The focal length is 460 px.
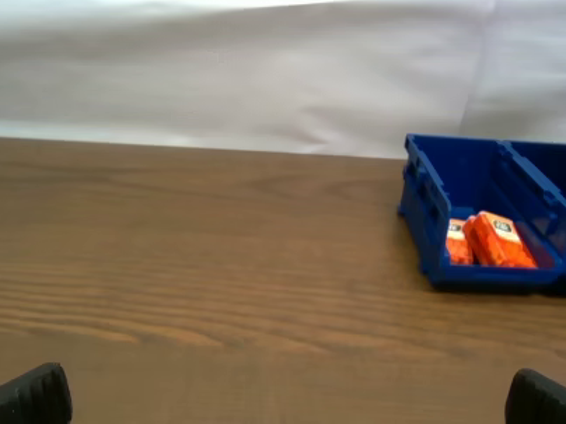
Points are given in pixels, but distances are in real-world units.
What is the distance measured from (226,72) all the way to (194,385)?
1.291ft

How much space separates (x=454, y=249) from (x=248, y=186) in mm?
235

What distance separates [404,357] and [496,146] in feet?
0.830

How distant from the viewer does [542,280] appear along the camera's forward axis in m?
0.358

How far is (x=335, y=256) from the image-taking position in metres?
0.415

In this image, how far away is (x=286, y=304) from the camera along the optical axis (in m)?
0.357

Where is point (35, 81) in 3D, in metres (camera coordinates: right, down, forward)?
(-0.315, -0.166, 0.579)

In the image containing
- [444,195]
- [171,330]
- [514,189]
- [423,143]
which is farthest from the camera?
[423,143]

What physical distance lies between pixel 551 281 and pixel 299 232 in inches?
8.61

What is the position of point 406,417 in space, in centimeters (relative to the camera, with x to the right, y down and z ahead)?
(7.6, 12.7, 27.4)

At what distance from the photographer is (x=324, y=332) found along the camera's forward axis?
1.092 ft

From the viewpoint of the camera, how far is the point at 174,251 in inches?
16.14

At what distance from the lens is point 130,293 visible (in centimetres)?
35.9

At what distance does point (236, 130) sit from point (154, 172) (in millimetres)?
122

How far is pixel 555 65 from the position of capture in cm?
53.7

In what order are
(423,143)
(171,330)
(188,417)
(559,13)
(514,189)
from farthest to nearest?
(559,13)
(423,143)
(514,189)
(171,330)
(188,417)

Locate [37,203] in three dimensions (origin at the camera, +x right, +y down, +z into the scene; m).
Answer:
(-0.256, -0.009, 0.469)

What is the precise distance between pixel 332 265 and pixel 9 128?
491mm

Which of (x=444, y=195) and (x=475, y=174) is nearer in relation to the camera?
(x=444, y=195)

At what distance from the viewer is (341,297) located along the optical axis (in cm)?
36.7

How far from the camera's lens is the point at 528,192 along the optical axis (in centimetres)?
39.7

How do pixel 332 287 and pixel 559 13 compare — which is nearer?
pixel 332 287
